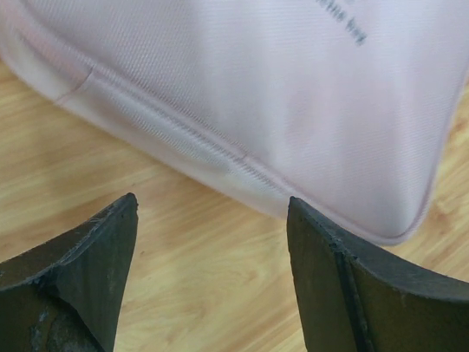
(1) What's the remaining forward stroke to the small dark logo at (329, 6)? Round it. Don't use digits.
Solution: nine centimetres
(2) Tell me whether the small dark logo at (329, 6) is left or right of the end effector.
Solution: right
